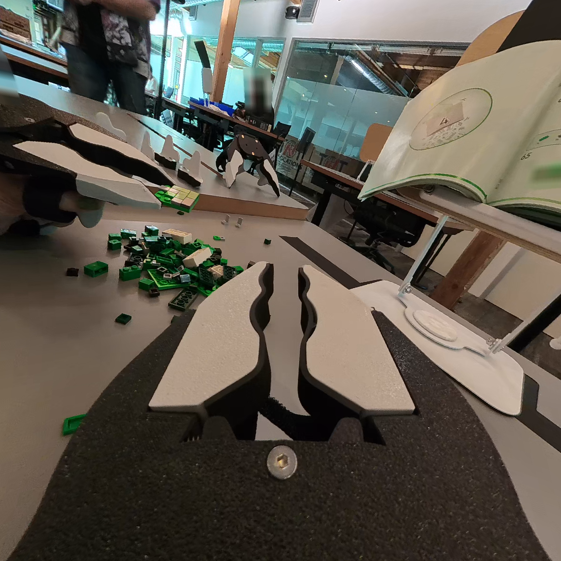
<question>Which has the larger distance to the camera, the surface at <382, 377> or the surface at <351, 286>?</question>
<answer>The surface at <351, 286>.</answer>
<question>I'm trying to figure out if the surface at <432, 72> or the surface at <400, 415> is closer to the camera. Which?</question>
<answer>The surface at <400, 415>.</answer>
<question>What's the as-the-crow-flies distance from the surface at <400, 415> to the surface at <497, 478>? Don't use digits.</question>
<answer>Two centimetres.</answer>
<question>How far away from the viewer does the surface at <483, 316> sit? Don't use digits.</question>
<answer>Two hundred fifty-seven centimetres.</answer>
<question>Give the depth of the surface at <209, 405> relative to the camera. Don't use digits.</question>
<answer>Six centimetres.</answer>
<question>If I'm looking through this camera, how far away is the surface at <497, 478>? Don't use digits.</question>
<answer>Five centimetres.</answer>
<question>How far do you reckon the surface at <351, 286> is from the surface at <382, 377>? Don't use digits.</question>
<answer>Thirty-five centimetres.</answer>
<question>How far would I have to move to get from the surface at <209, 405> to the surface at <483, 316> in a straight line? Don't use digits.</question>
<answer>Three hundred twenty-nine centimetres.</answer>
